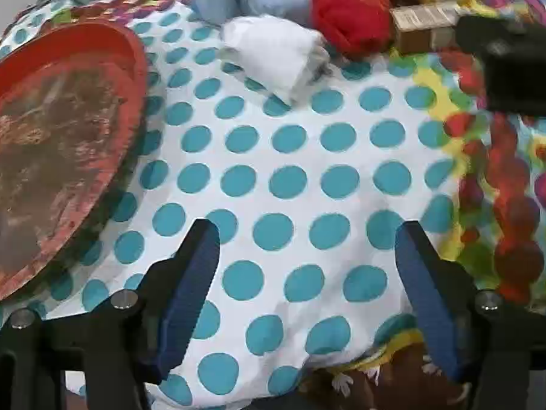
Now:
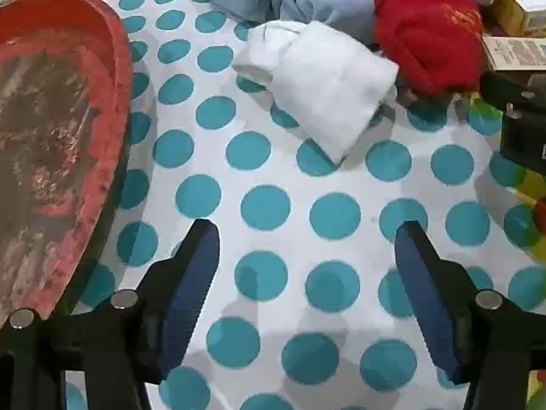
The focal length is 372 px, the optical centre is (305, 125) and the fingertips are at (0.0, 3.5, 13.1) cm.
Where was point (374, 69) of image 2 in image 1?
[302, 36]
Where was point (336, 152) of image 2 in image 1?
[285, 95]
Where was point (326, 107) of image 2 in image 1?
[272, 64]
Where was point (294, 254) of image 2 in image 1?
[261, 165]
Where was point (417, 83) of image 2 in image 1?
[340, 46]
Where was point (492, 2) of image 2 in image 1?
out of view
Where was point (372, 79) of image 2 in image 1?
[301, 42]
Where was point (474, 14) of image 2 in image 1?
out of view
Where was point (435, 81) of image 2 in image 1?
[351, 41]
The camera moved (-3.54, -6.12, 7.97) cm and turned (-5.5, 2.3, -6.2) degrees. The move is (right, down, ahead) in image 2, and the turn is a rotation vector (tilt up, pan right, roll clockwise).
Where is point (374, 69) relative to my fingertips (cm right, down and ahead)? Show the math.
Same point in image 1: (302, 36)
Lens distortion: small
With the camera's turn undone = (302, 36) rotated by (5.5, -2.3, 6.2) degrees = (299, -3)
Parallax in x = 299 - 374 = -75 px
Pixels from centre = 299 - 305 = -6 px
Depth = (focal length * move right - pixels from centre * move ahead) / parallax = (372 * (-3.54) - (-6) * 7.97) / (-75) = (-1316.88 - (-47.82)) / (-75) = -1269.06 / (-75) = 16.9 cm
Right of the camera = (x - centre x) * depth / focal length = (374 - 305) * 16.9 / 372 = 3.1 cm
Down from the camera = (y - centre y) * depth / focal length = (69 - 125) * 16.9 / 372 = -2.5 cm
Offset = (right, down, depth) - fingertips = (3.1, -2.5, 16.9) - (0.0, 3.5, 13.1) = (3.1, -6.0, 3.8) cm
Between the fingers? no
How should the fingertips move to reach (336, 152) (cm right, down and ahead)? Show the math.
Same point in image 1: (285, 95)
Lens distortion: small
With the camera's turn undone = (285, 95) rotated by (5.5, -2.3, 6.2) degrees = (275, 56)
Parallax in y = 56 - 152 = -96 px
Pixels from centre = 56 - 125 = -69 px
Depth = (focal length * move down - pixels from centre * move ahead) / parallax = (372 * (-6.12) - (-69) * 7.97) / (-96) = (-2276.64 - (-549.93)) / (-96) = -1726.71 / (-96) = 18.0 cm
Right of the camera = (x - centre x) * depth / focal length = (336 - 305) * 18.0 / 372 = 1.5 cm
Down from the camera = (y - centre y) * depth / focal length = (152 - 125) * 18.0 / 372 = 1.3 cm
Offset = (right, down, depth) - fingertips = (1.5, 1.3, 18.0) - (0.0, 3.5, 13.1) = (1.5, -2.2, 4.9) cm
Between the fingers? no
